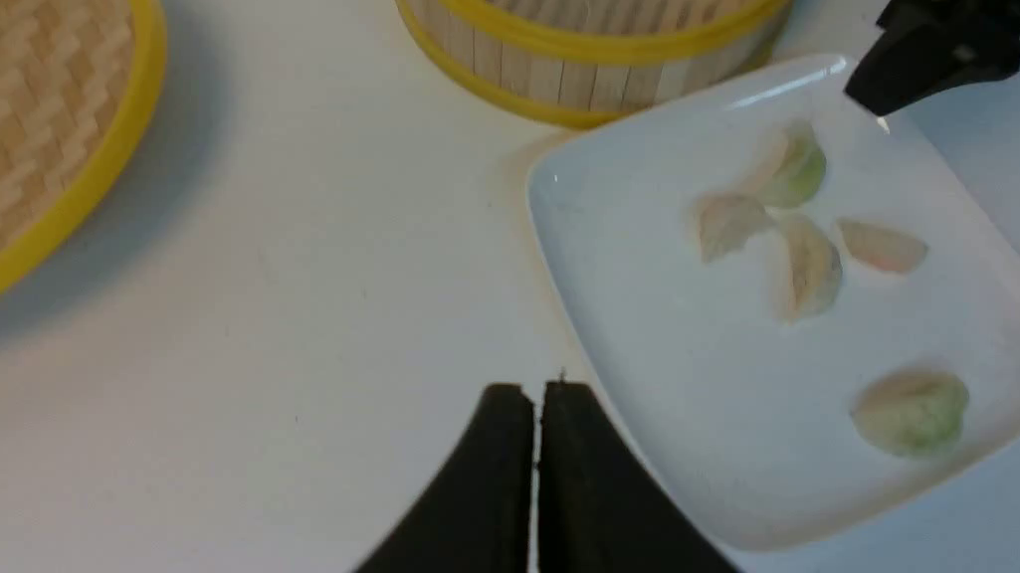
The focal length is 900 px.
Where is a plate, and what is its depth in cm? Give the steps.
Pixel: (731, 387)
Edges: (700, 94), (907, 500)
Size in pixels = sqrt((907 - 700)^2 + (500 - 94)^2) = 456 px
Actual size ≈ 23.8 cm
Depth = focal length * actual size / size in pixels = 900 * 23.8 / 456 = 47.0 cm
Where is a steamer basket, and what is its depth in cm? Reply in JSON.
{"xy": [585, 37], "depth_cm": 46.6}
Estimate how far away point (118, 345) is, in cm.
44.6
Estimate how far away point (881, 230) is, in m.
0.494
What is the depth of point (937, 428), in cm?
42.9
